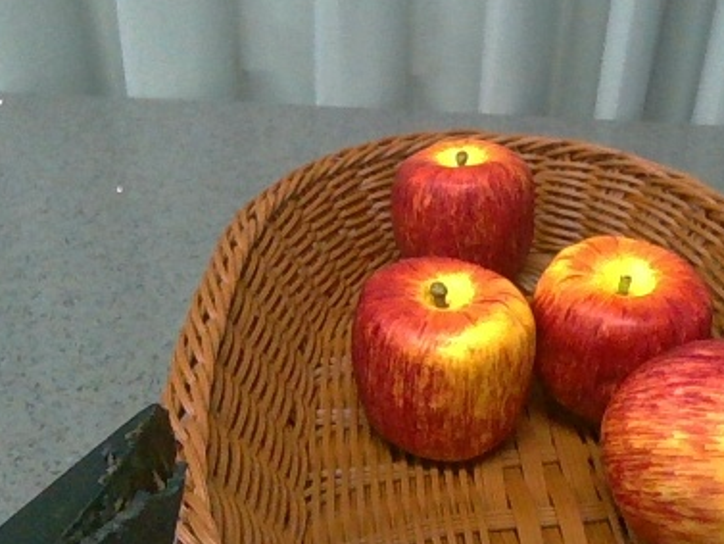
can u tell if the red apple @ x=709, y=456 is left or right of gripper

right

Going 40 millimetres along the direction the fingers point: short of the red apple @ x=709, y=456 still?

yep

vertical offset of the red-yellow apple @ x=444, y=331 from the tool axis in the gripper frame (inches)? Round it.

3 inches down

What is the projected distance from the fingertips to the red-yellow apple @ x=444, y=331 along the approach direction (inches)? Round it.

about 5 inches

